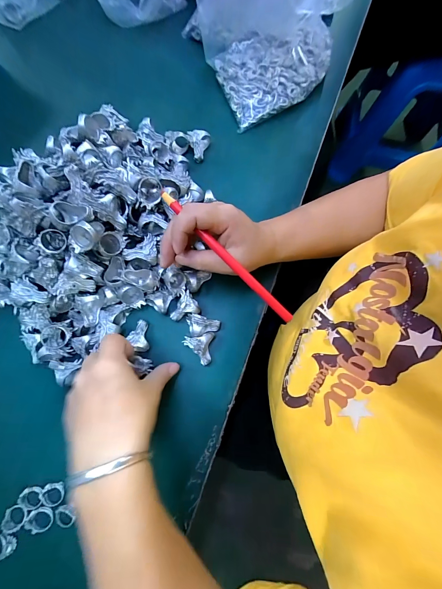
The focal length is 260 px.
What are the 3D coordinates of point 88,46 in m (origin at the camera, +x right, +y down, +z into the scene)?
(-0.206, -0.383, 0.415)

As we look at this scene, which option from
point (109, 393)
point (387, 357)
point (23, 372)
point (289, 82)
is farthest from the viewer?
point (289, 82)

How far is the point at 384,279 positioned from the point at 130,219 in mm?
262

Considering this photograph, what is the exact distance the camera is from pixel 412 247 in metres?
0.19

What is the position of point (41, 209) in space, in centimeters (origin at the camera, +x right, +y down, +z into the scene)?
(-17.5, -8.1, 25.6)

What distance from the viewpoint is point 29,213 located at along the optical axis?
0.25m

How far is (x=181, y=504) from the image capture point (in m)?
0.27

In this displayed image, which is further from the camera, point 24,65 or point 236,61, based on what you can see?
point 24,65

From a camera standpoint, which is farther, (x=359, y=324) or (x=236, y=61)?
(x=236, y=61)

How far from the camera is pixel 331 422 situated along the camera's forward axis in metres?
0.17

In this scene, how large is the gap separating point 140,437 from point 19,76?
1.888ft

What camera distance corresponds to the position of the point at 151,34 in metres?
0.42

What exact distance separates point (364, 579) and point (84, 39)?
2.190 feet

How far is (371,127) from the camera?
87.6 cm

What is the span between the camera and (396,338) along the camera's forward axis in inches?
7.09

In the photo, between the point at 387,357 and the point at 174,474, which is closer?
the point at 387,357

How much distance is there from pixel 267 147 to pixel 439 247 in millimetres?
284

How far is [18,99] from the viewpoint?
1.392ft

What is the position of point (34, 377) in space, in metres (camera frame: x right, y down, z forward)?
(-0.231, 0.105, 0.319)

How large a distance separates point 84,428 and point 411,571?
0.19 meters

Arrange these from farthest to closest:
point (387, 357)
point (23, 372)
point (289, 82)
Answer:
point (289, 82) → point (23, 372) → point (387, 357)

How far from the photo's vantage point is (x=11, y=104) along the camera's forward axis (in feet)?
1.39

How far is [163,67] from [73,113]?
0.518 feet
